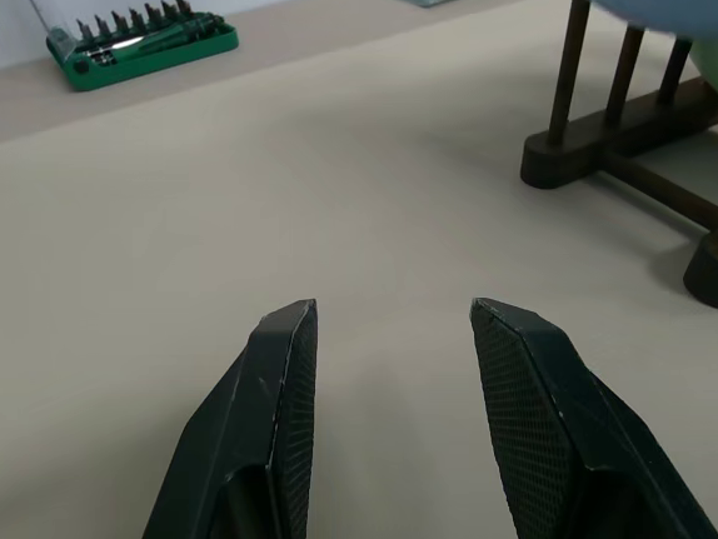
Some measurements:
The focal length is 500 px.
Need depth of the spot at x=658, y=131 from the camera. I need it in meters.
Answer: 0.256 meters.
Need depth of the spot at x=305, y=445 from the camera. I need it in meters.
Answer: 0.079 meters.
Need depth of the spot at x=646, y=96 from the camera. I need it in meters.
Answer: 0.270 meters.
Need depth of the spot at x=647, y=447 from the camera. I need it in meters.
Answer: 0.063 meters.
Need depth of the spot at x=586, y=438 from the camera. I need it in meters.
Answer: 0.062 meters.
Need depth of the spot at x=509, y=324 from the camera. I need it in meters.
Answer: 0.083 meters.
